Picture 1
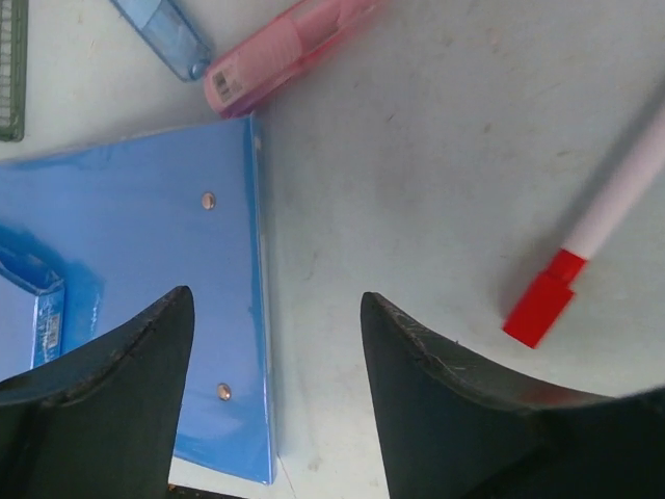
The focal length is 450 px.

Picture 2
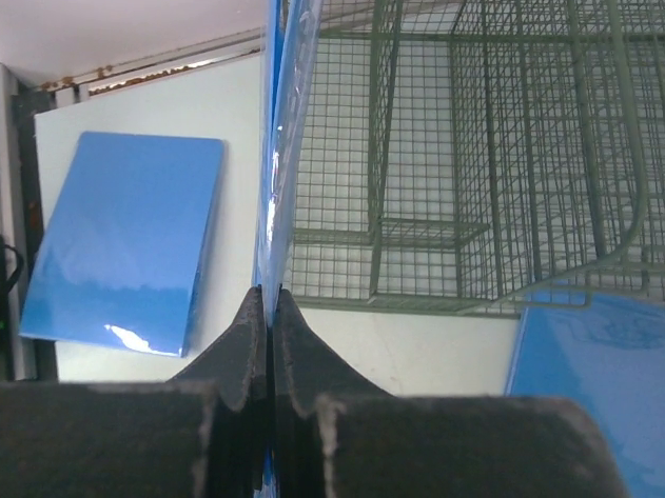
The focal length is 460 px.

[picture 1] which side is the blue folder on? left
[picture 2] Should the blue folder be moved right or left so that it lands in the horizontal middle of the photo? right
